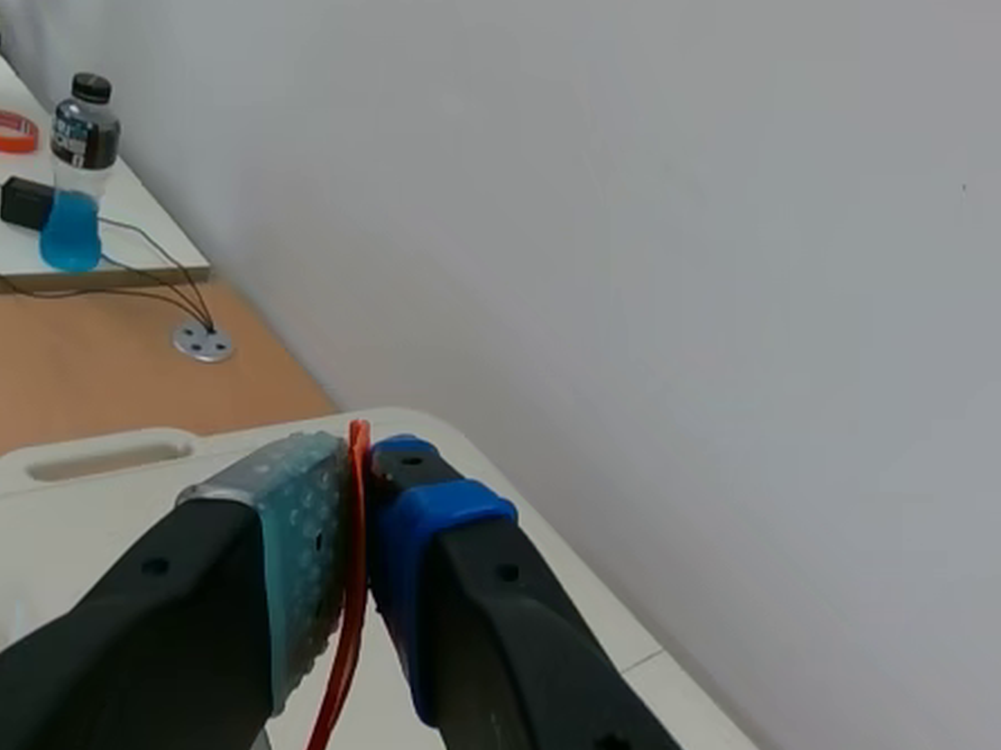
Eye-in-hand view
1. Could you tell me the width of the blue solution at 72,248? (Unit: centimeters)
6.3 centimeters
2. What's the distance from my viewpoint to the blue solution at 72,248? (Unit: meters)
1.028 meters
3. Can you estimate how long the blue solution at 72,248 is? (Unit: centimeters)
9.0 centimeters
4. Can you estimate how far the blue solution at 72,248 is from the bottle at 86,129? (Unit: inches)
6.0 inches
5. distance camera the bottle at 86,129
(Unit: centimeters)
93.1 centimeters
